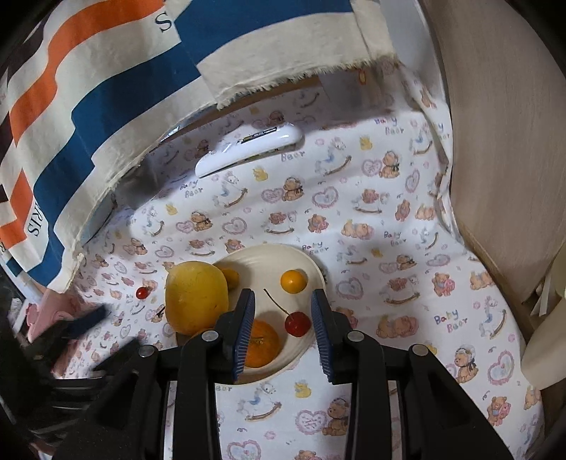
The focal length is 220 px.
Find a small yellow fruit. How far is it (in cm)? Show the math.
Pixel: (293, 281)
Edge pixels: (284, 272), (301, 290)
Apparent size = √((301 − 284)² + (290 − 272)²) = 25 px
Actual size ≈ 2.9 cm
Distance from the camera = focal length × actual size / apparent size = 220 × 2.9 / 25 = 25.5 cm
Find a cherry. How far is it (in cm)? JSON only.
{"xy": [142, 293], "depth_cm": 34.6}
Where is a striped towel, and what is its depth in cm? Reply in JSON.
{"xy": [126, 88], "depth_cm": 15.1}
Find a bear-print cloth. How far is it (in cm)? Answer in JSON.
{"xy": [358, 197], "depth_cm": 27.7}
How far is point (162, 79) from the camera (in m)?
0.19
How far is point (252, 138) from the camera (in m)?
0.23
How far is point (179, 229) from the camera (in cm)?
28.9
